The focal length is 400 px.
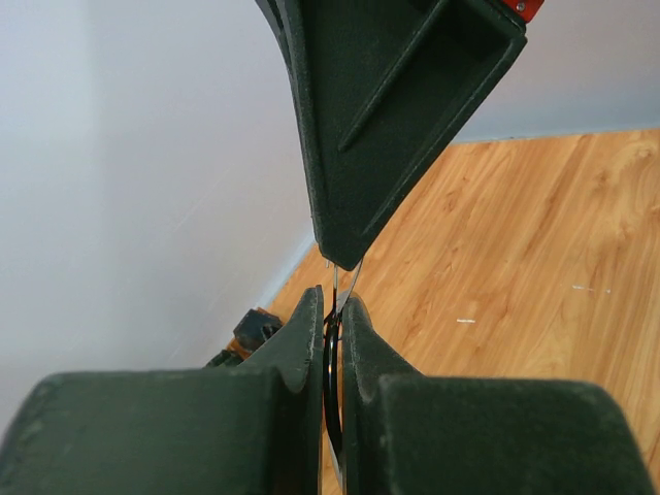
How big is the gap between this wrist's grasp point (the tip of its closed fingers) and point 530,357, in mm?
409

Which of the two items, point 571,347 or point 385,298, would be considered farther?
point 385,298

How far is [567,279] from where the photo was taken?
19.95 inches

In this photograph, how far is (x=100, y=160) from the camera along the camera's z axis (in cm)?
62.4

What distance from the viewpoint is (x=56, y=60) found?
0.569m

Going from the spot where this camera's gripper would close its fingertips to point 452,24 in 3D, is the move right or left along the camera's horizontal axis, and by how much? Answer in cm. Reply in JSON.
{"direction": "right", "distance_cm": 3.2}

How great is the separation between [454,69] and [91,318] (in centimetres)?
70.1

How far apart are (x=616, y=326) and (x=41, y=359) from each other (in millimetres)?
782

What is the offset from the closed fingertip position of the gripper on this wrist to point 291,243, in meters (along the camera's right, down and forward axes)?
(-0.097, -0.035, 0.727)

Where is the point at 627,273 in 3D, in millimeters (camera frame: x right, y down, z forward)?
(343, 27, 470)

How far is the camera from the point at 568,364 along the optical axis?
17.39 inches

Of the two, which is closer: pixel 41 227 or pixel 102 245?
pixel 41 227

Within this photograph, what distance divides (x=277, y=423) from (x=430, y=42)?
0.109 meters

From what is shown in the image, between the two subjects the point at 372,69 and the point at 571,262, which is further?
the point at 571,262

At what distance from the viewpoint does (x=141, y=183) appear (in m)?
0.667

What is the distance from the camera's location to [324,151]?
0.116 m

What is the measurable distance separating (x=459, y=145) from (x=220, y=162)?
1.555 ft

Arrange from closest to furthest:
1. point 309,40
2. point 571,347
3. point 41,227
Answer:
point 309,40 → point 571,347 → point 41,227

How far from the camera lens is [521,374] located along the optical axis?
46.3 centimetres

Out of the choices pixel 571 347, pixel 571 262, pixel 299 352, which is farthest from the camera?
pixel 571 262

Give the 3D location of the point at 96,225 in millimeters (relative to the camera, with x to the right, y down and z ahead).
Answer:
(-380, -41, 632)

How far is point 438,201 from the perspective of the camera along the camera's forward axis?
0.741 meters

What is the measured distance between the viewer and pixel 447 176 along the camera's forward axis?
775mm

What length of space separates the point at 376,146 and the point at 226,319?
738 mm

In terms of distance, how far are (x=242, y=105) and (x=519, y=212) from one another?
529 millimetres

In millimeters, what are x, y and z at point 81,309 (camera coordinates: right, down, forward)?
(-405, 93, 634)

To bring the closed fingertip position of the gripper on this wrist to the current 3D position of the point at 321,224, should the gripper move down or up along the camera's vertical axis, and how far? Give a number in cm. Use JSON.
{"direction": "up", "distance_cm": 2.6}
